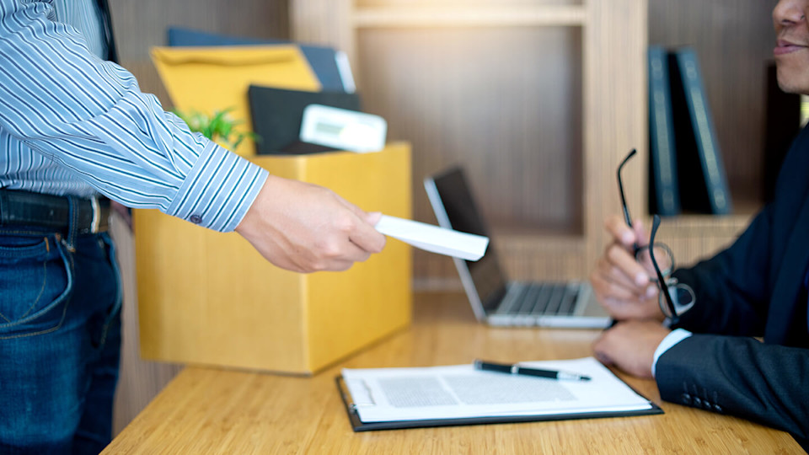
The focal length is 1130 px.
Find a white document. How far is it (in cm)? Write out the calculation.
Position in the image: (486, 393)
Edges: (352, 393), (648, 400)
Span in pixels = √((648 − 352)² + (400 − 393)²) = 296 px
Actual span ≈ 30.7 cm
Depth = focal length × actual span ÷ span in pixels = 1130 × 30.7 ÷ 296 = 117.2 cm
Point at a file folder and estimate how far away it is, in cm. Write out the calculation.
Position in the image: (311, 52)
Edges: (169, 29), (351, 76)
Span in pixels = √((351 − 169)² + (76 − 29)²) = 188 px
Actual span ≈ 26.0 cm
Depth = focal length × actual span ÷ span in pixels = 1130 × 26.0 ÷ 188 = 156.3 cm
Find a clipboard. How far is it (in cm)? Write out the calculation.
Position in the image: (476, 419)
Edges: (347, 414), (661, 411)
Span in pixels = √((661 − 347)² + (414 − 411)²) = 314 px
Actual span ≈ 30.9 cm
Depth = focal length × actual span ÷ span in pixels = 1130 × 30.9 ÷ 314 = 111.2 cm
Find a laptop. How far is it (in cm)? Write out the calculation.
Position in the image: (493, 276)
Edges: (424, 185), (602, 327)
Span in pixels = √((602 − 424)² + (327 − 185)²) = 228 px
Actual span ≈ 30.7 cm
Depth = focal length × actual span ÷ span in pixels = 1130 × 30.7 ÷ 228 = 152.2 cm
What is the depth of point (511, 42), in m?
1.805
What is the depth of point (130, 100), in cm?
103.6
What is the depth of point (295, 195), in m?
1.095
